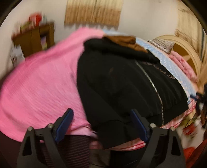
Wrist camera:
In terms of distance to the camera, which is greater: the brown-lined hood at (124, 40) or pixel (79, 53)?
the brown-lined hood at (124, 40)
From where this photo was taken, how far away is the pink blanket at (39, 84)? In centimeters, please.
17.4 centimeters
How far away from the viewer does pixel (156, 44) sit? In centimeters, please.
117.1 centimeters
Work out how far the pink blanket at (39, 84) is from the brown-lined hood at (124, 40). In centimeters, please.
43.0 centimeters
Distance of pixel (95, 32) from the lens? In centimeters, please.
85.6 centimeters
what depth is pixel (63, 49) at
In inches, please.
11.8 inches
